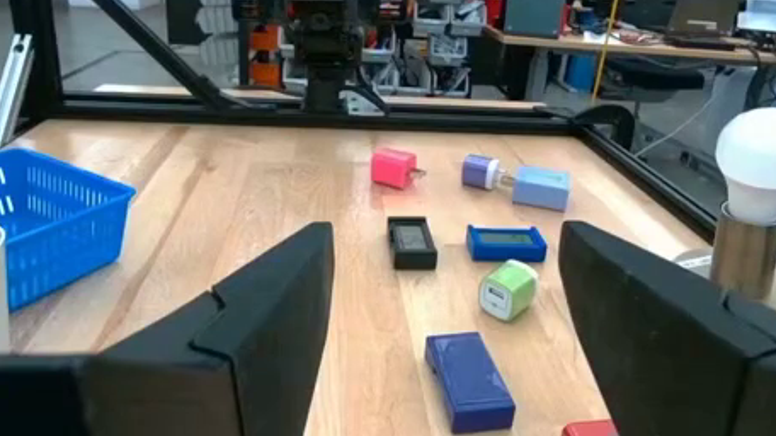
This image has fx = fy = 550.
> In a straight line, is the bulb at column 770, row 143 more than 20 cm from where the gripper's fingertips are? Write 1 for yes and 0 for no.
1
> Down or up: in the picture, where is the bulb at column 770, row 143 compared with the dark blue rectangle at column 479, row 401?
up
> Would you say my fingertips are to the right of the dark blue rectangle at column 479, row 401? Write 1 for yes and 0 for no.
0
